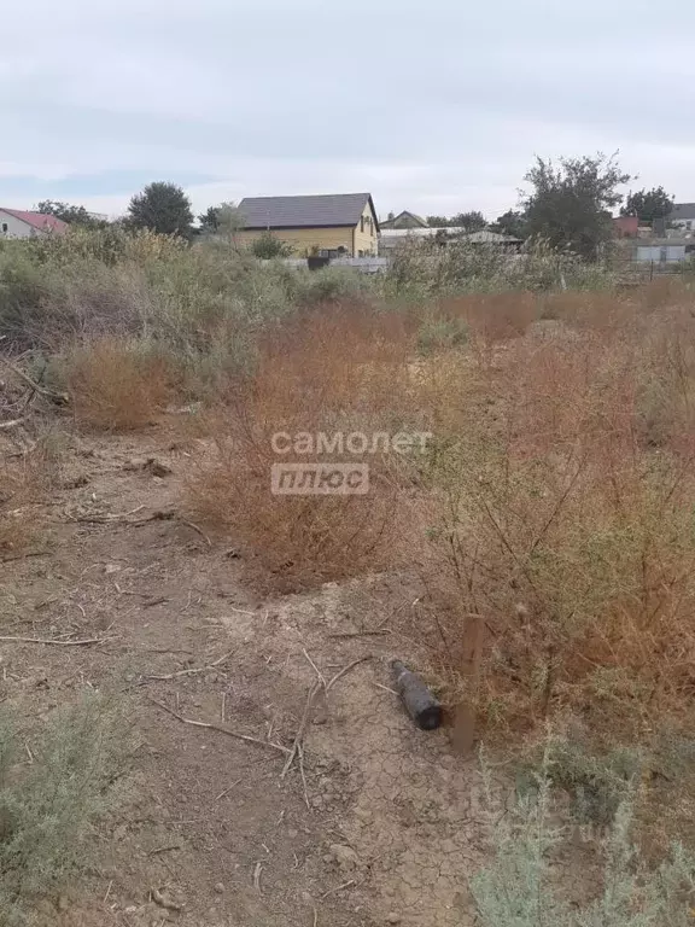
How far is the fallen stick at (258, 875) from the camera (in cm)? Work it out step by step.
Endpoints: (259, 861), (256, 891)
Actual size ≈ 8.2 cm
Size in pixels = √((259 − 256)² + (891 − 861)²) = 30 px
Focal length ≈ 690 px
Depth = focal length × actual size / size in pixels = 690 × 8.2 / 30 = 188.6 cm
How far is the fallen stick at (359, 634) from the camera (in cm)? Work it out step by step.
Endpoints: (328, 636), (390, 631)
Actual size ≈ 26.3 cm
Size in pixels = √((390 − 328)² + (636 − 631)²) = 62 px
Depth = focal length × actual size / size in pixels = 690 × 26.3 / 62 = 292.7 cm
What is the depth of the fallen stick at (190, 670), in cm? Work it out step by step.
Endpoints: (145, 680), (232, 655)
Actual size ≈ 36.3 cm
Size in pixels = √((232 − 145)² + (680 − 655)²) = 91 px
Depth = focal length × actual size / size in pixels = 690 × 36.3 / 91 = 275.2 cm
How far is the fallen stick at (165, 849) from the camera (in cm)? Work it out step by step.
Endpoints: (149, 853), (181, 846)
Actual size ≈ 9.4 cm
Size in pixels = √((181 − 149)² + (853 − 846)²) = 33 px
Depth = focal length × actual size / size in pixels = 690 × 9.4 / 33 = 196.5 cm
